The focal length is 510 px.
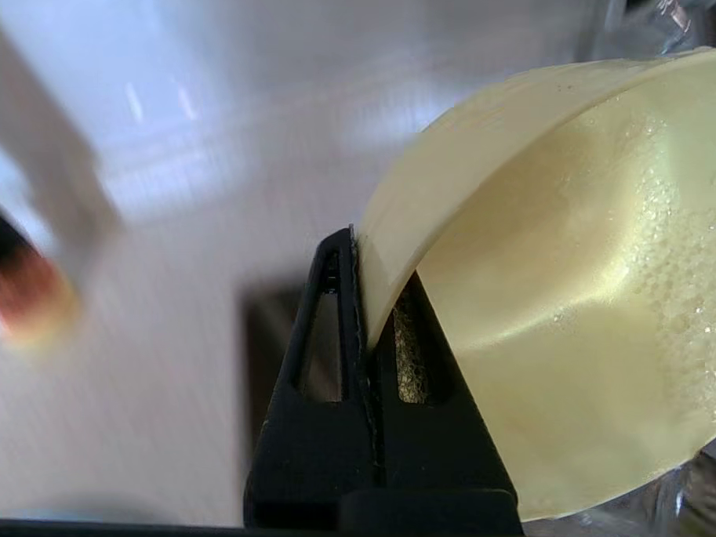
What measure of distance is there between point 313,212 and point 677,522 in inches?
13.22

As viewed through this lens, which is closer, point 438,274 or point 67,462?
point 438,274

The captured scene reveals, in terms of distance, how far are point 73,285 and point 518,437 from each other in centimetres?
30.7

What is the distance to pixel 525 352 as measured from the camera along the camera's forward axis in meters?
0.174

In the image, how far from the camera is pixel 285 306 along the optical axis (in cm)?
31.4

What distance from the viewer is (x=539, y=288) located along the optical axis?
17.4 cm

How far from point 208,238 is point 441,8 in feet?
0.714

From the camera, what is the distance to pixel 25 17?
274 mm

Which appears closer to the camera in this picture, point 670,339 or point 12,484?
point 670,339

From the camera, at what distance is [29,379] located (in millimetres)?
309

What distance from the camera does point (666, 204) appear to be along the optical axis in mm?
158

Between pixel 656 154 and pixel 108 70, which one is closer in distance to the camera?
pixel 656 154

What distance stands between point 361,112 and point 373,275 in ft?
0.923

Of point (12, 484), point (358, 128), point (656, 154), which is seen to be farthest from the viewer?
point (358, 128)

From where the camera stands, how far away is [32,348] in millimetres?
324

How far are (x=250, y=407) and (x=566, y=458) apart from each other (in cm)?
16.6

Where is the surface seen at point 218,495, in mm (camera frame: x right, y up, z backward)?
(-68, -110, -240)

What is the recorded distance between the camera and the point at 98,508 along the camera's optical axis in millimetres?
246

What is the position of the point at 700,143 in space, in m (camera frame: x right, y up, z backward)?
(0.088, 0.032, -0.141)

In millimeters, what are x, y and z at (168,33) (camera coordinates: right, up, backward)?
(-115, 143, -298)

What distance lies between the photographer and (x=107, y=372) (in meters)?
0.302

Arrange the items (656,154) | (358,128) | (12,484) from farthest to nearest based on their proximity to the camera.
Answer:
(358,128)
(12,484)
(656,154)

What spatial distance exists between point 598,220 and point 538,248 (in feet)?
0.063
